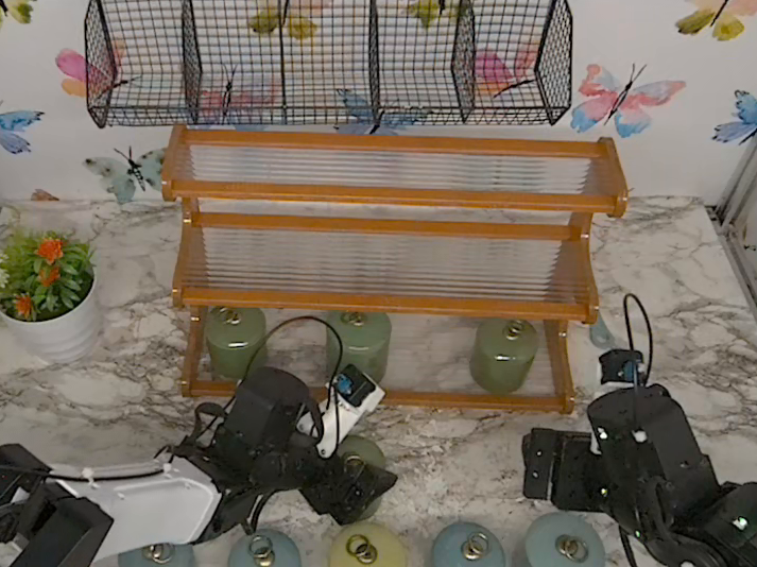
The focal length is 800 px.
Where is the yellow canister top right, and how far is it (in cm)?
(367, 564), 80.1 cm
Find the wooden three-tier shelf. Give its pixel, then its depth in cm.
(458, 270), 116.5 cm
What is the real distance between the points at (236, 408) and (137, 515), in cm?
17.5
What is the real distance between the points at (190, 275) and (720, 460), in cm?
68.6
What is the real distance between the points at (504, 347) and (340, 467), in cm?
28.9
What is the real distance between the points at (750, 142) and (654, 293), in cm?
26.6
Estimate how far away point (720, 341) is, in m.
1.09
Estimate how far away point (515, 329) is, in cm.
96.5
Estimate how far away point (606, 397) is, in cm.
64.4
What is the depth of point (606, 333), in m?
1.10
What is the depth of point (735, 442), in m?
0.99
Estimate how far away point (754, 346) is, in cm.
108.0
